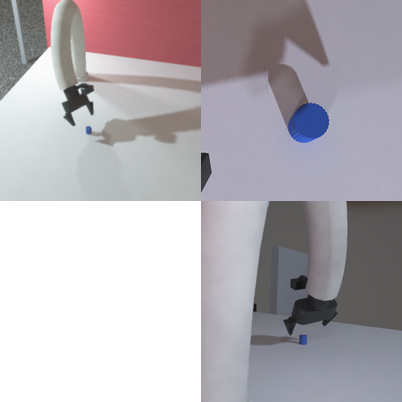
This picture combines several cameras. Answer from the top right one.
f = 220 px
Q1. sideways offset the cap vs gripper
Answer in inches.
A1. left by 0.1

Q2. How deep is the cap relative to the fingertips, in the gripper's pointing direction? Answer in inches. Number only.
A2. 1.2

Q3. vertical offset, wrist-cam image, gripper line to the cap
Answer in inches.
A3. up by 0.2

